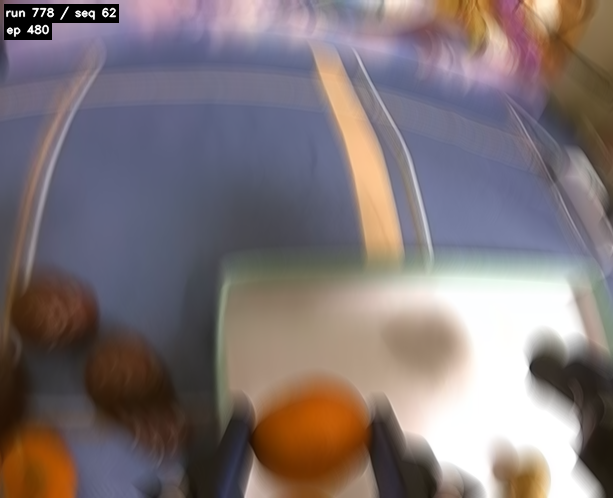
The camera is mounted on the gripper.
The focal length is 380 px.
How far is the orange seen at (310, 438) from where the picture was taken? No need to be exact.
9 centimetres

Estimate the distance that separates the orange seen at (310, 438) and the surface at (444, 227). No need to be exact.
18 centimetres

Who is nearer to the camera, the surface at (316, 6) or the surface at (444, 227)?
the surface at (444, 227)

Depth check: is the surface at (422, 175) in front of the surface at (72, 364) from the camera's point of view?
no

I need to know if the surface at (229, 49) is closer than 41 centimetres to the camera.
yes

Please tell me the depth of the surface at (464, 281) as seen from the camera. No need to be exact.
21 centimetres

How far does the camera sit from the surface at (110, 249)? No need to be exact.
18 centimetres

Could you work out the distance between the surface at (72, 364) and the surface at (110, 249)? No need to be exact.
6 centimetres

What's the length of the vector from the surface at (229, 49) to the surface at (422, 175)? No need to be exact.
20 centimetres

